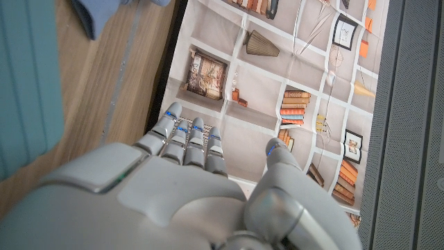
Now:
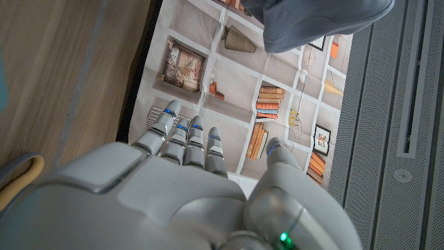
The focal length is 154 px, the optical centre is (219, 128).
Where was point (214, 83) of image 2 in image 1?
[236, 90]
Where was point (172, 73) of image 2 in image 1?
[195, 81]
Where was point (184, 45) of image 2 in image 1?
[206, 53]
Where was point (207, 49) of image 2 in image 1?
[229, 55]
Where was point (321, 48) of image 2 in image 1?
[349, 48]
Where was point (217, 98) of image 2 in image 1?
[240, 106]
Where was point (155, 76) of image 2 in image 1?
[178, 85]
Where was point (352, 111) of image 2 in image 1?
[382, 113]
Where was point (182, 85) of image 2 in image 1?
[205, 94]
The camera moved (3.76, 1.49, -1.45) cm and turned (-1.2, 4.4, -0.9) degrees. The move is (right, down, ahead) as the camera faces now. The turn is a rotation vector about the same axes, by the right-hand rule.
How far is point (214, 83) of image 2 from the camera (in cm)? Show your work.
Same point in image 1: (236, 90)
Lens distortion: small
Without the rotation = (236, 90) rotated by (1.2, -4.4, 0.9) degrees = (225, 87)
Parallax in x = 225 - 214 = 11 px
Pixels from centre = 225 - 219 = 6 px
Depth = (focal length * move right - pixels from centre * move ahead) / parallax = (154 * 3.76 - 6 * (-1.45)) / 11 = (579.04 - (-8.7)) / 11 = 587.74 / 11 = 53.4 cm
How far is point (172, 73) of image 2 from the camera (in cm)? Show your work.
Same point in image 1: (195, 81)
Lens distortion: small
Without the rotation = (195, 81) rotated by (1.2, -4.4, 0.9) degrees = (183, 76)
Parallax in x = 183 - 172 = 11 px
Pixels from centre = 183 - 219 = -36 px
Depth = (focal length * move right - pixels from centre * move ahead) / parallax = (154 * 3.76 - (-36) * (-1.45)) / 11 = (579.04 - 52.2) / 11 = 526.84 / 11 = 47.9 cm
